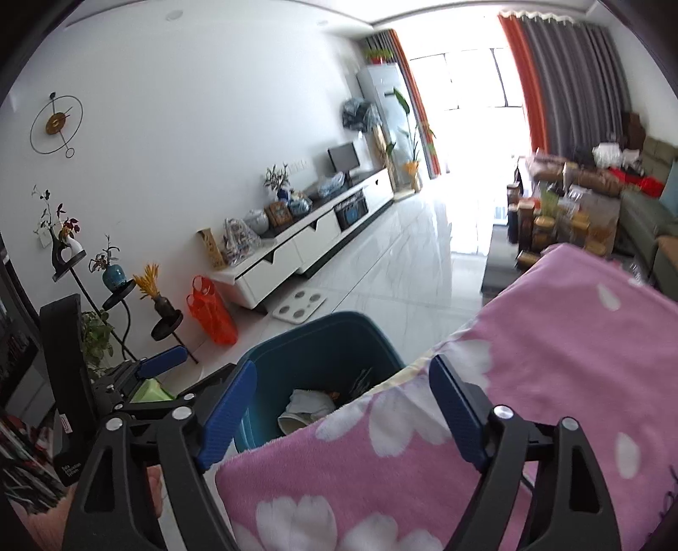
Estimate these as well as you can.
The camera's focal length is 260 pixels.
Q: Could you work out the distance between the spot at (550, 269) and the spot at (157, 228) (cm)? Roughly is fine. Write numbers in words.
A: one hundred seventy-five centimetres
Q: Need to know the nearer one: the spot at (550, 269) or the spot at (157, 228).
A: the spot at (550, 269)
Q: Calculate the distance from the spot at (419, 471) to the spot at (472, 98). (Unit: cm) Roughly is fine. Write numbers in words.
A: four hundred eight centimetres
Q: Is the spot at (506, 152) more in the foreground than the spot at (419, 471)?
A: no
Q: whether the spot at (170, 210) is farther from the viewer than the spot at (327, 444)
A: yes
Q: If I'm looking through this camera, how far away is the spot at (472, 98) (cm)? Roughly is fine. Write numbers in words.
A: two hundred fifty centimetres
